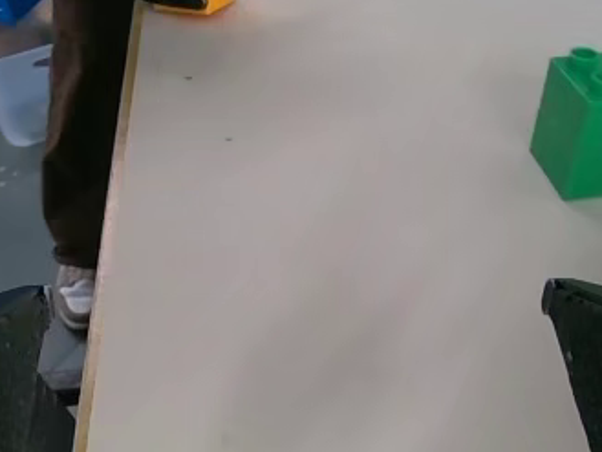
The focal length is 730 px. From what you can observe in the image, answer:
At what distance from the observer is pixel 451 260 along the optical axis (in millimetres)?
224

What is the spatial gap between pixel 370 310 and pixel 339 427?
0.041m

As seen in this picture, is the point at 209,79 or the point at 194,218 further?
the point at 209,79

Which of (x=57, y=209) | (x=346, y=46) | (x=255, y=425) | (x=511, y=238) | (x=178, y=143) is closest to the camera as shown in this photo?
(x=255, y=425)

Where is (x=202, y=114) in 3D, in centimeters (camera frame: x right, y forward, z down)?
(-4.0, 29.3, -4.5)

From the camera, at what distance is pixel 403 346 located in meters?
0.198

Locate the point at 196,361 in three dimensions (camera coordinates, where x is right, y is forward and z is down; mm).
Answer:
(-29, 197, 37)

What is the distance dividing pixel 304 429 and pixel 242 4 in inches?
9.94

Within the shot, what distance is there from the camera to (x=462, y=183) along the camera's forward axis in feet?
0.828

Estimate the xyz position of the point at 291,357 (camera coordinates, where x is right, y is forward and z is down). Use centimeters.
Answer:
(-0.3, 19.7, 3.6)

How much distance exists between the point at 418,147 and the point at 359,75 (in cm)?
5.8

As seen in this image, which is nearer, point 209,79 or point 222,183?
point 222,183

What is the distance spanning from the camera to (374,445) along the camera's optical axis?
0.573 ft

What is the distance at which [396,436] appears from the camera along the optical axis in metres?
0.176

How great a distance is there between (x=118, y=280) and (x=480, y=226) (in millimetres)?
116

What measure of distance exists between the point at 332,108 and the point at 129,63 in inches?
3.96

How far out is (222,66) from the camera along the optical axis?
322mm

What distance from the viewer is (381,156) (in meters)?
0.267

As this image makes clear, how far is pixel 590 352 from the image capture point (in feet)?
0.308

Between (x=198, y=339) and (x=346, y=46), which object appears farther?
(x=346, y=46)

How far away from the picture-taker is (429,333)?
201mm

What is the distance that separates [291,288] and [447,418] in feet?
0.200

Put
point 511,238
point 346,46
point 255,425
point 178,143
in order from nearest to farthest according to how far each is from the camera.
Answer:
point 255,425, point 511,238, point 178,143, point 346,46
